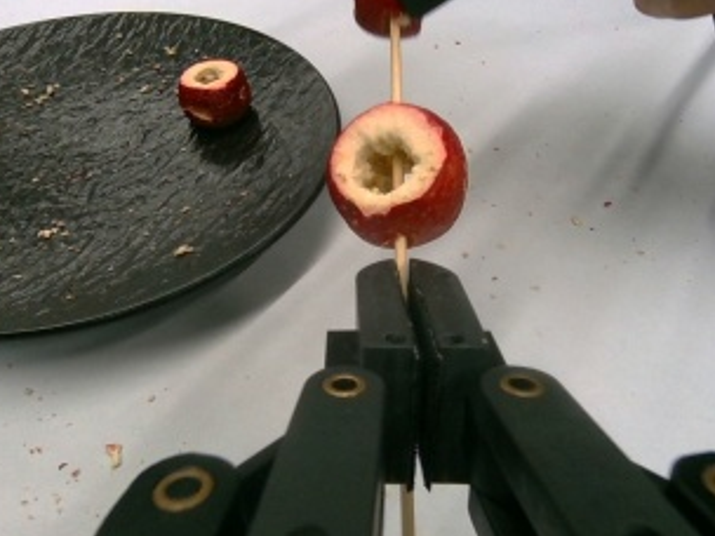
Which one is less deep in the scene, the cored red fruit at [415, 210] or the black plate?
the cored red fruit
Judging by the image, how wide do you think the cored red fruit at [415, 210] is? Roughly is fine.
roughly 26 mm
